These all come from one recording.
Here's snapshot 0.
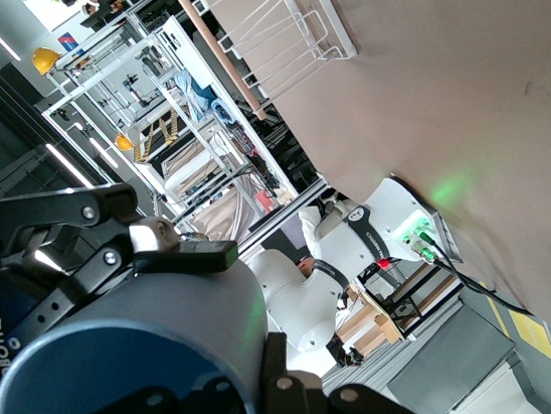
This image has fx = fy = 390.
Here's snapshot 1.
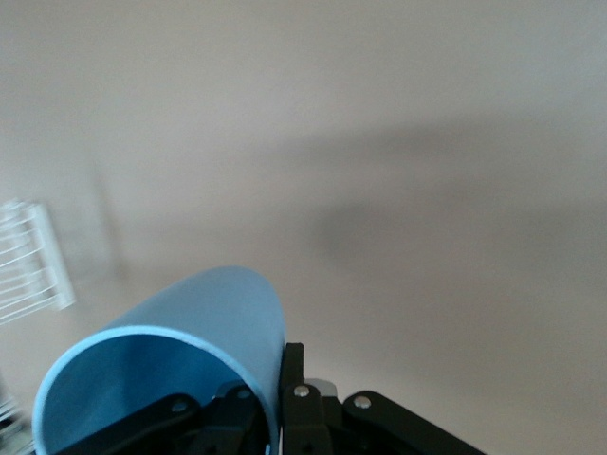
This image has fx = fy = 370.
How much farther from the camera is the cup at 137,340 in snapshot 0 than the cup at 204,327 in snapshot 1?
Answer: 57 mm
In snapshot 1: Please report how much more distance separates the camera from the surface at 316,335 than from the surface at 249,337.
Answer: 348 mm
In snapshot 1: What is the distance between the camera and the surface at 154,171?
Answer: 536 mm
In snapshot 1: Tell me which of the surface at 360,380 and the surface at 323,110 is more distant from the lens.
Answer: the surface at 360,380
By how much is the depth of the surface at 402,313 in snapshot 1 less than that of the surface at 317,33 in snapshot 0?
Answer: 289 mm
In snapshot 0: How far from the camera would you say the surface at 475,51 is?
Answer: 404 mm
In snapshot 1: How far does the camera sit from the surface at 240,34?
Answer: 401 mm
